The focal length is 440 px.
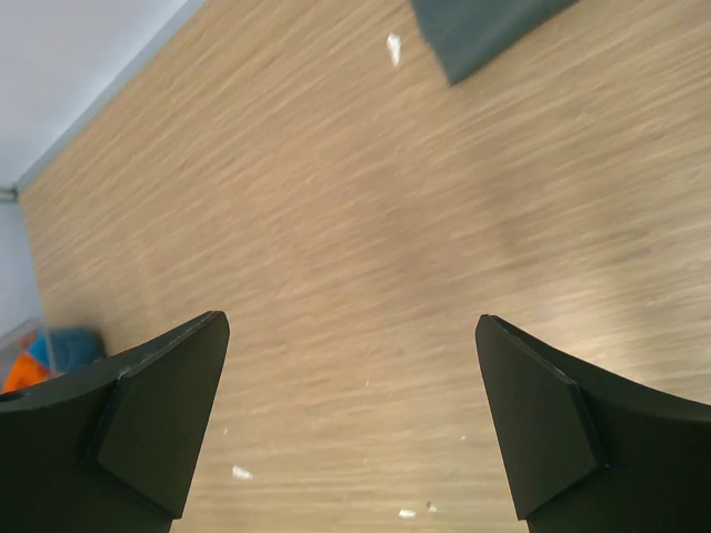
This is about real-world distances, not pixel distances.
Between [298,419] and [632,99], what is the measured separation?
425 millimetres

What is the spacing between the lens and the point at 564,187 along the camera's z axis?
0.324 meters

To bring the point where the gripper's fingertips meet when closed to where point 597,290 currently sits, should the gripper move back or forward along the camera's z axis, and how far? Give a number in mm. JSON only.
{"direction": "forward", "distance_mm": 168}

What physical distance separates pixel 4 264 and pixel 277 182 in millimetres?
721

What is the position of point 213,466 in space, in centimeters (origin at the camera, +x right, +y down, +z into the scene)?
(-18.8, 26.4, 56.7)

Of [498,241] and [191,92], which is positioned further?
[191,92]

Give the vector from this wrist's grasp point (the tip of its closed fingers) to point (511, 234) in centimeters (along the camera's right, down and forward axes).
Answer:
(12.6, -4.3, 19.8)

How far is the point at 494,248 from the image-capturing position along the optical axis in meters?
0.355

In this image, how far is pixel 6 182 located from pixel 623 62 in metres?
1.034

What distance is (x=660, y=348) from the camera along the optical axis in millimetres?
299

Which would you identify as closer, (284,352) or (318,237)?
(318,237)

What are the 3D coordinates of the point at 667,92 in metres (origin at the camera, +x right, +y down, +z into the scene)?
(0.207, -0.116, 0.287)

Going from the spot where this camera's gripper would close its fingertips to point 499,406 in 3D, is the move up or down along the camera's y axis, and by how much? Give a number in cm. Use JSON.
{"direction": "down", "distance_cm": 2.3}

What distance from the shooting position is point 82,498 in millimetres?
74

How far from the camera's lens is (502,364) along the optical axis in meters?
0.122

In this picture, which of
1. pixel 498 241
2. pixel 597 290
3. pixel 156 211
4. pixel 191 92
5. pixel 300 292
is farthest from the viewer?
pixel 156 211

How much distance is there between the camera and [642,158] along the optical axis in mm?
297

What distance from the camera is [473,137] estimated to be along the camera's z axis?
358 mm

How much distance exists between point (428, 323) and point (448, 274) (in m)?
0.048

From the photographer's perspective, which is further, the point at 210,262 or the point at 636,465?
the point at 210,262

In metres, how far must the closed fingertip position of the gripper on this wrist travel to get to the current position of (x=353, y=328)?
0.288

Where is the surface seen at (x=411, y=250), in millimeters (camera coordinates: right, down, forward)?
(49, -14, 395)

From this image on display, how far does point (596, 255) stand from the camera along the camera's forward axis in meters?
0.317

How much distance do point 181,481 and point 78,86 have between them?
2.366 ft

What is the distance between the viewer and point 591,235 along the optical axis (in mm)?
317

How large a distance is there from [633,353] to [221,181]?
449 millimetres

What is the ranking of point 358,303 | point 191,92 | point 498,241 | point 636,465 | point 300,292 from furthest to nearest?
1. point 191,92
2. point 300,292
3. point 358,303
4. point 498,241
5. point 636,465
